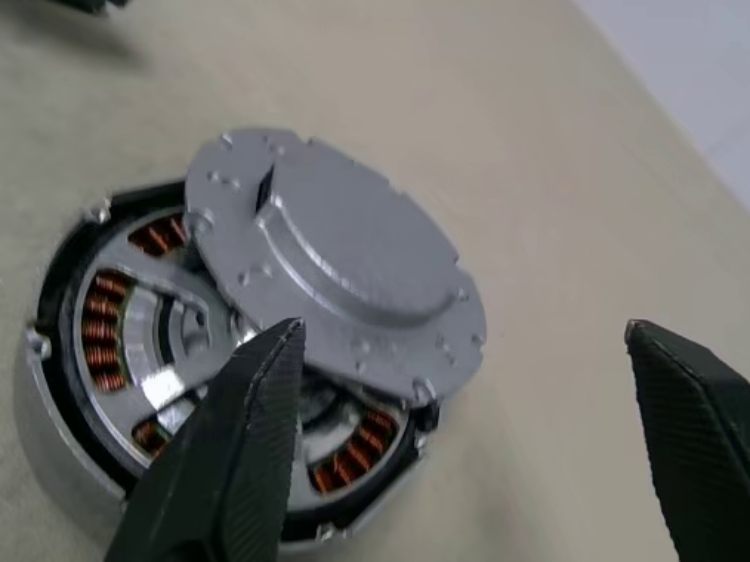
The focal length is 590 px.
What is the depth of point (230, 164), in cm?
14.7
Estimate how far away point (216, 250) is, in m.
0.130
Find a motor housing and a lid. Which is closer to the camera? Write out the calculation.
Motor housing: pixel (77, 411), depth ≈ 11.3 cm
Lid: pixel (327, 247), depth ≈ 13.8 cm
Comparison: 11.3 < 13.8
Closer to the camera: motor housing
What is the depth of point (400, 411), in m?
0.142
